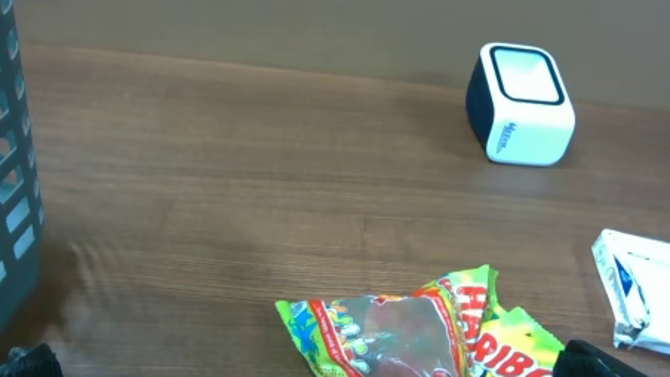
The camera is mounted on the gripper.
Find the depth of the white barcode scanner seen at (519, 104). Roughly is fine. Roughly 0.49 m from the viewpoint.
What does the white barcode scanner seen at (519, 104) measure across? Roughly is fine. The white barcode scanner seen at (519, 104): about 0.11 m.
